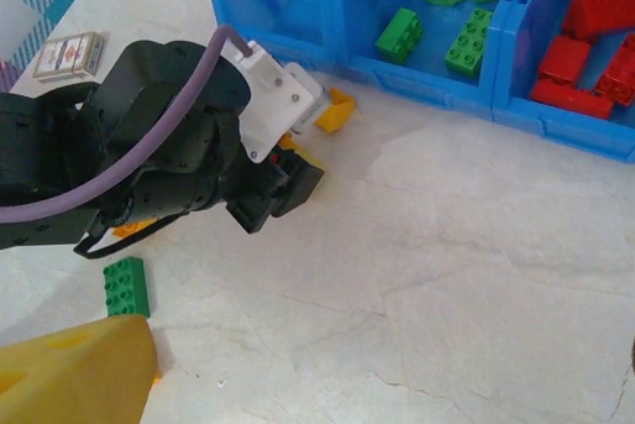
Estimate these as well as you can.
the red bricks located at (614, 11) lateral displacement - Right: 19.4 cm
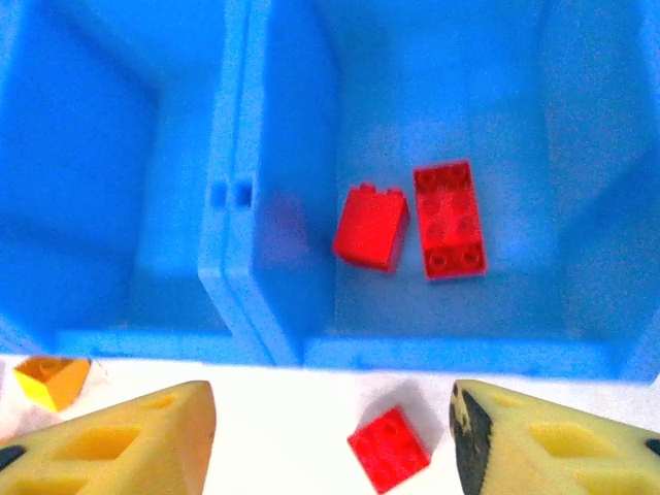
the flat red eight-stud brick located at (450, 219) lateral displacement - Right: 6.5 cm
